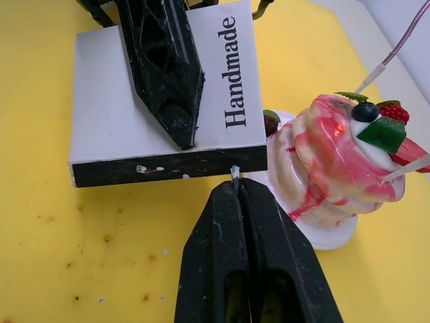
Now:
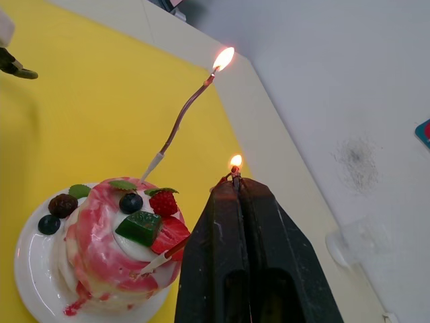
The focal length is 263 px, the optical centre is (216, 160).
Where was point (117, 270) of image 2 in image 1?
[365, 174]
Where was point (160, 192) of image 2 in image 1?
[389, 104]
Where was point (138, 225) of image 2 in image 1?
[388, 129]
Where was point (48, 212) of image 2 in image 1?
hidden
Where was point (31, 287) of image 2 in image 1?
hidden
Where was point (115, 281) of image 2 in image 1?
[363, 184]
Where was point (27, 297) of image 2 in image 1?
hidden
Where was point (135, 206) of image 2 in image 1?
[373, 115]
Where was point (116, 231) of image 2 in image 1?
[358, 136]
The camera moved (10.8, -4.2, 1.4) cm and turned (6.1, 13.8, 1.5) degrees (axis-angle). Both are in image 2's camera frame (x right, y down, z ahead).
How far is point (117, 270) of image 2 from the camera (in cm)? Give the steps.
Same point in image 1: (365, 174)
Lens distortion: small
With the camera's turn undone = (365, 174) rotated by (-6.1, -13.8, -1.5) degrees = (292, 197)
Parallax in x = 292 - 117 = 175 px
Pixels from centre = 292 - 216 = 76 px
Depth = (focal length * move right - pixels from centre * move ahead) / parallax = (263 * 10.8 - 76 * 1.4) / 175 = (2840.4 - 106.4) / 175 = 2734 / 175 = 15.6 cm
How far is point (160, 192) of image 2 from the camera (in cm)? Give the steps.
Same point in image 1: (389, 104)
Lens distortion: small
With the camera's turn undone = (389, 104) rotated by (-6.1, -13.8, -1.5) degrees = (306, 134)
Parallax in x = 306 - 160 = 146 px
Pixels from centre = 306 - 216 = 90 px
Depth = (focal length * move right - pixels from centre * move ahead) / parallax = (263 * 10.8 - 90 * 1.4) / 146 = (2840.4 - 126) / 146 = 2714.4 / 146 = 18.6 cm
